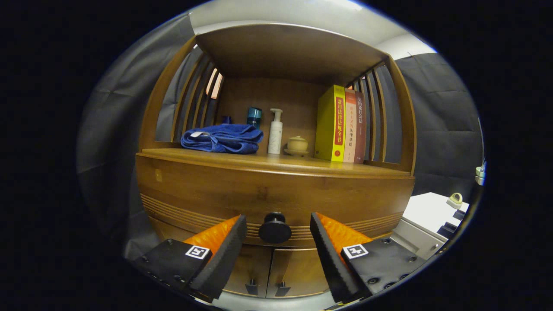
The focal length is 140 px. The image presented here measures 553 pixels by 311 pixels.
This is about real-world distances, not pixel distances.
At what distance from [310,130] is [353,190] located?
1.452 ft

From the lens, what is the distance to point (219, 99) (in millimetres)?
543

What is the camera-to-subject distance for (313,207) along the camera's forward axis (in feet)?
0.64

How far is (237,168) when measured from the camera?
186mm

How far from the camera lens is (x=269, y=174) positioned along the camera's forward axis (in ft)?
0.61

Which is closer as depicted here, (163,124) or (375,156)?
(375,156)

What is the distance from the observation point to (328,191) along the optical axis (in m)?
0.19

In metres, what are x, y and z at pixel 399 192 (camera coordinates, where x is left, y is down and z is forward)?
(-0.244, 0.074, 0.207)

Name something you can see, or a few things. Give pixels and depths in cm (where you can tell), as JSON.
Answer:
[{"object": "pump bottle", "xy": [275, 131], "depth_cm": 54.2}, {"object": "dark cup", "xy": [254, 116], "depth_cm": 51.8}, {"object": "countertop", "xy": [276, 163]}, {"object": "knob", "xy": [274, 228]}, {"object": "drawer", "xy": [272, 196], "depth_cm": 19.0}, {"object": "small lidded jar", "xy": [297, 144], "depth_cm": 50.7}]

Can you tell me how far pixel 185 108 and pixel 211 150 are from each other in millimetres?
217

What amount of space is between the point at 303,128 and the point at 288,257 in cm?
53.7

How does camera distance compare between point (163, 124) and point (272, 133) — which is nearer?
point (272, 133)

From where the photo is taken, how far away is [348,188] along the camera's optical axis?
7.70 inches

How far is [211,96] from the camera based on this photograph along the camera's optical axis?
0.48m

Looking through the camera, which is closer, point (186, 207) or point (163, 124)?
point (186, 207)

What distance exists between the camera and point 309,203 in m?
0.19

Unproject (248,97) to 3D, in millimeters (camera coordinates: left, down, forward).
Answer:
(144, -325, 565)

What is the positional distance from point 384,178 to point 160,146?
47.4 centimetres
